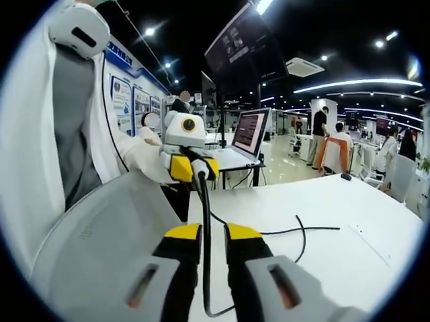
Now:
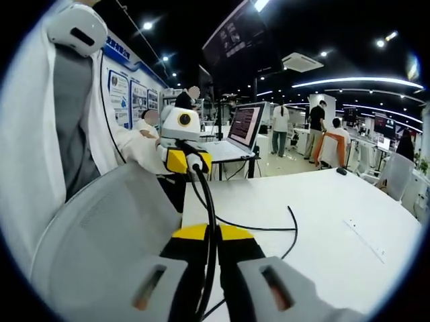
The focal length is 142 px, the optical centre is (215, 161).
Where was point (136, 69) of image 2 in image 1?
[138, 75]
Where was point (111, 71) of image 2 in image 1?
[113, 77]
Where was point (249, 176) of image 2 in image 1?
[254, 184]
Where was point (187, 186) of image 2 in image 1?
[191, 195]
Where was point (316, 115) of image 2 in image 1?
[318, 120]
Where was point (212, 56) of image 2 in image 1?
[215, 61]
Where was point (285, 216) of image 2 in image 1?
[293, 224]
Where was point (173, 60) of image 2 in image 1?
[175, 67]
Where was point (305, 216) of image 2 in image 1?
[311, 223]
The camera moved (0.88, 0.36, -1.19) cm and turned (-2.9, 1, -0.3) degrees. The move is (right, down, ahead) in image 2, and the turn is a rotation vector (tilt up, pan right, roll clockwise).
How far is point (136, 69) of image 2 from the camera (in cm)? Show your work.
Match in image 1: (138, 75)
Lens distortion: too large to triangulate
Estimated depth ≈ 209.5 cm
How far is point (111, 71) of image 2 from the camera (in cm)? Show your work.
Match in image 1: (113, 77)
Lens distortion: too large to triangulate
Estimated depth ≈ 139.1 cm
